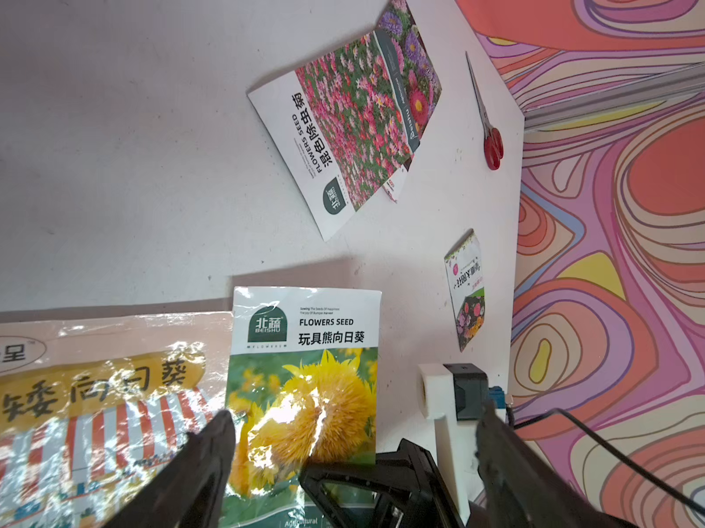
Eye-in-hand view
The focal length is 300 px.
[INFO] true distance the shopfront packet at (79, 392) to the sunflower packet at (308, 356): 123 millimeters
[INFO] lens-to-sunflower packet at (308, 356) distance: 216 millimeters
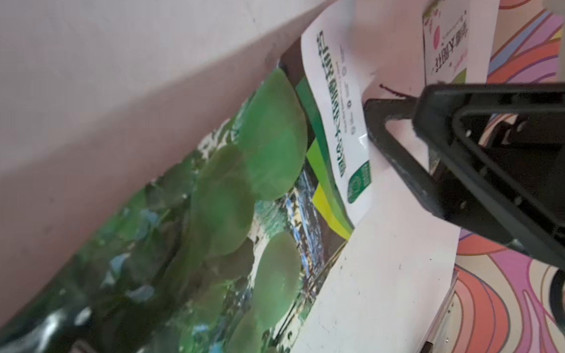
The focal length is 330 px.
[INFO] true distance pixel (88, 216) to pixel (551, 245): 162 millimeters
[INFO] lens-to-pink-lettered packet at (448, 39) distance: 296 millimeters
